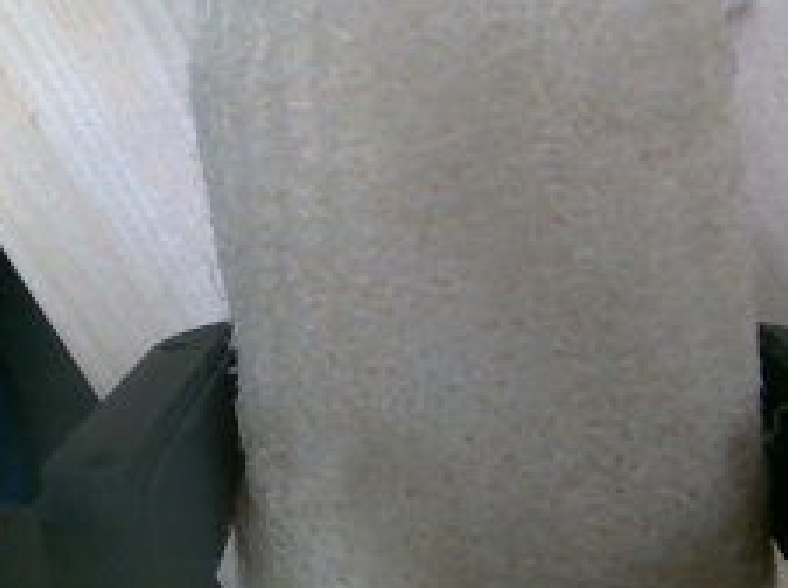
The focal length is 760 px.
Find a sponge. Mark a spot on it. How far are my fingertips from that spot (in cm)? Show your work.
Where the fingertips would meet: pixel (482, 369), depth ≈ 11.2 cm
Sponge: pixel (467, 145), depth ≈ 6.9 cm
Ahead = object depth - fingertip depth = 6.9 - 11.2 = -4.3 cm
Right of the fingertips ≈ -0.5 cm
Down from the fingertips ≈ -2.3 cm
Total distance = √(ahead² + right² + down²) = √((-4.3)² + (-0.5)² + (-2.3)²) = 4.9 cm
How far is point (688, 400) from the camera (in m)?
0.075
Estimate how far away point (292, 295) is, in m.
0.074
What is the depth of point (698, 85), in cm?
7.1
